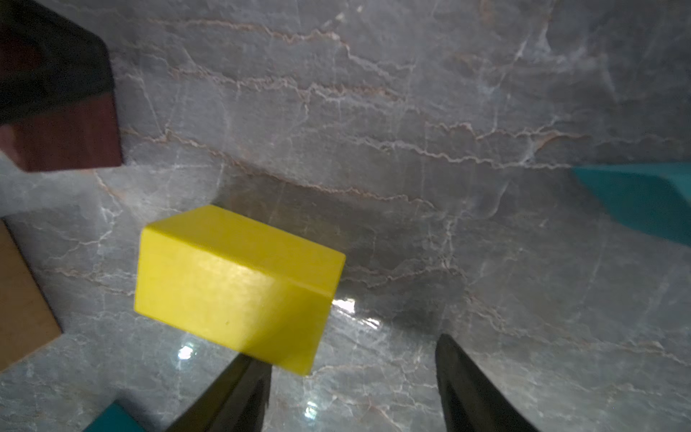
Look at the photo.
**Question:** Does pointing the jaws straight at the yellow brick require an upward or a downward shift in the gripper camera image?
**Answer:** up

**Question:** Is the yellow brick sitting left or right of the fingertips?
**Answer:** left

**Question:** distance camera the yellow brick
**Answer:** 3 in

